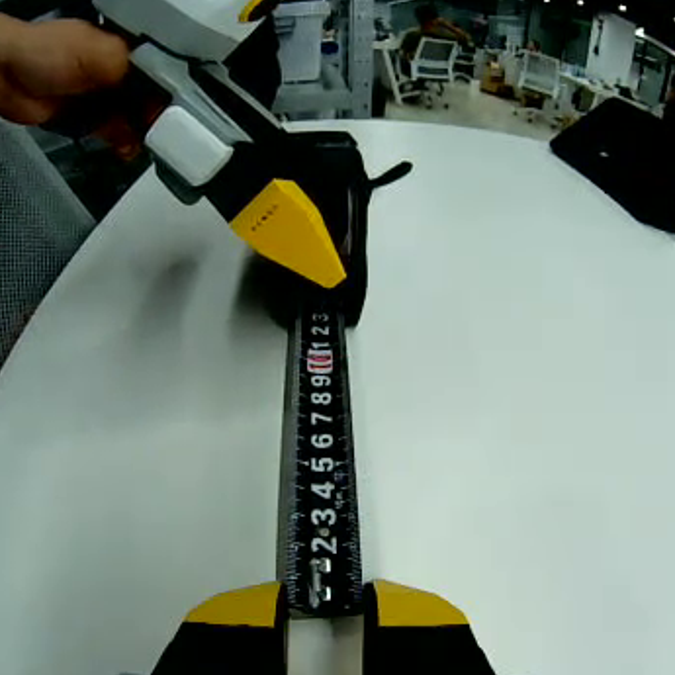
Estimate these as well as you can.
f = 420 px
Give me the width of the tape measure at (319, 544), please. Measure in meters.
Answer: About 0.024 meters, judging by the image.
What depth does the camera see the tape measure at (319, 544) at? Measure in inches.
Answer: The tape measure at (319, 544) sits about 4.6 inches away.
